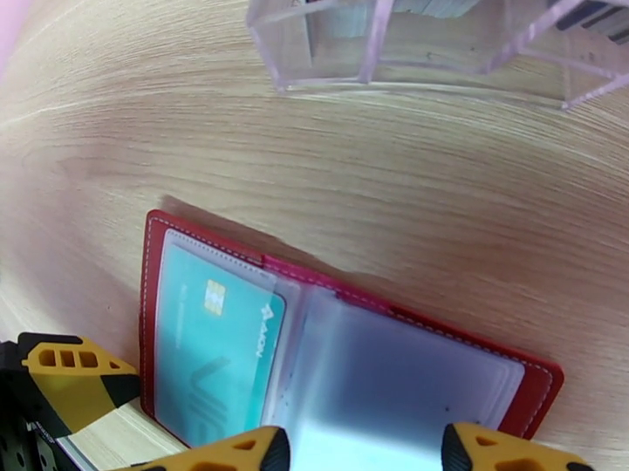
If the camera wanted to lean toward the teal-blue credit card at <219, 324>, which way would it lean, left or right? left
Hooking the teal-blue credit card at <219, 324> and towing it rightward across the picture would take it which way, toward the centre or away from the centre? toward the centre
